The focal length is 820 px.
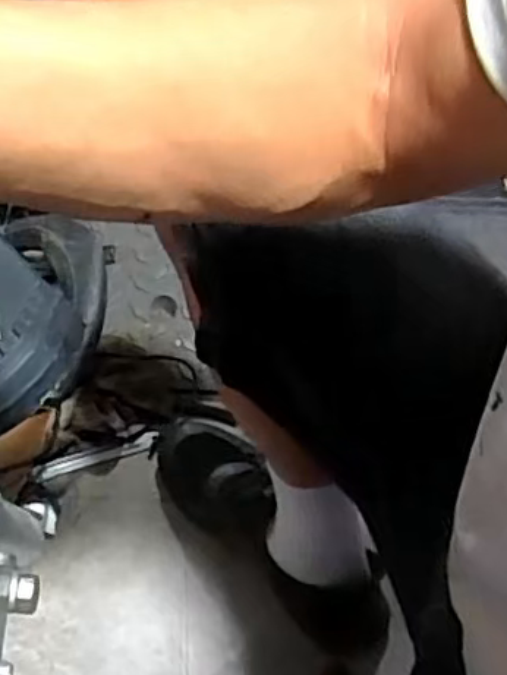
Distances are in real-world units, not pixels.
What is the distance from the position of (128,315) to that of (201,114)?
0.672 m

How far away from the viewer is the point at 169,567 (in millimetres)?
854

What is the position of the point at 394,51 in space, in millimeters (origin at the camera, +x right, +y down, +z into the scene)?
(55, -116, 344)

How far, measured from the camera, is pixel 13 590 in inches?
16.49

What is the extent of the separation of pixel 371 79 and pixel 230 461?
23.19 inches

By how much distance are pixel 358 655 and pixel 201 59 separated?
2.172 ft

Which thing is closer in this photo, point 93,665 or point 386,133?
point 386,133

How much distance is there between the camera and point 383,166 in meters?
0.363

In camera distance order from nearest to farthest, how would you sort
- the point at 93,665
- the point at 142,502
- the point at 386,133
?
the point at 386,133 < the point at 93,665 < the point at 142,502

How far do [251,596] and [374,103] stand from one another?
0.602 meters

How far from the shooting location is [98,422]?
0.911 m

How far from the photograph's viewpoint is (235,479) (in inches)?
33.89

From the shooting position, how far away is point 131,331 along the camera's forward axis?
38.31 inches

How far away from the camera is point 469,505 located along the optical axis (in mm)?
435

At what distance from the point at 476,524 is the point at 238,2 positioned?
0.873 feet

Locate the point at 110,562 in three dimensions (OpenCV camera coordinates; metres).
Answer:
(-0.150, 0.233, 0.844)

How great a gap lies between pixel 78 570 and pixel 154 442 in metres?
0.168

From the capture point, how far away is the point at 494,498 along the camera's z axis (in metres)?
0.406

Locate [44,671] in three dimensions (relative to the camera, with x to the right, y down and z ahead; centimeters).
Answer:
(-20.3, 32.1, 77.9)

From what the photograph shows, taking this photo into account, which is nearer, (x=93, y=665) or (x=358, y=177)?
(x=358, y=177)

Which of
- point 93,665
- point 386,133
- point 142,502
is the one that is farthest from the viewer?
point 142,502

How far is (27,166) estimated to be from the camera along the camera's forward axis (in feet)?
0.993
